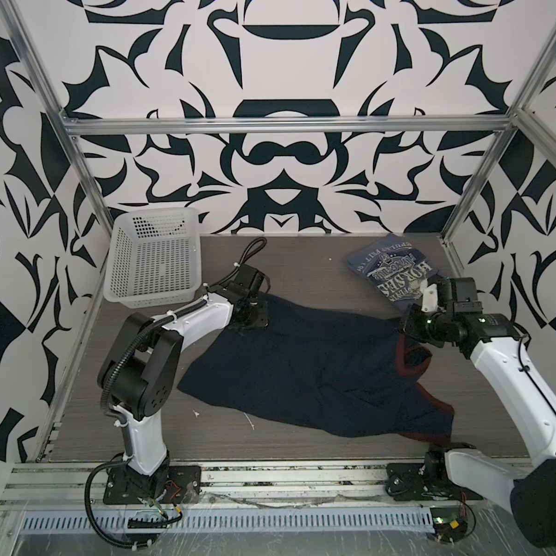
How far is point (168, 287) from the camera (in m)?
1.091
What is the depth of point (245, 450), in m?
0.801
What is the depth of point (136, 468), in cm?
63.2
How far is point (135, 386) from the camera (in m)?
0.489
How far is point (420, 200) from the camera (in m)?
1.193
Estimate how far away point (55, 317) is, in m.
0.949
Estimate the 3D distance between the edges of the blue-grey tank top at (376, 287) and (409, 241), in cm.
22.2
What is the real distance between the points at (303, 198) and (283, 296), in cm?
34.4
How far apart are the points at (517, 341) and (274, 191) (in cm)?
79.1
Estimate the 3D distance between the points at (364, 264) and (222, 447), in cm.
66.3
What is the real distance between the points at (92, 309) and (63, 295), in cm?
13.8
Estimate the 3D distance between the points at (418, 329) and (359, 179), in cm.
56.0
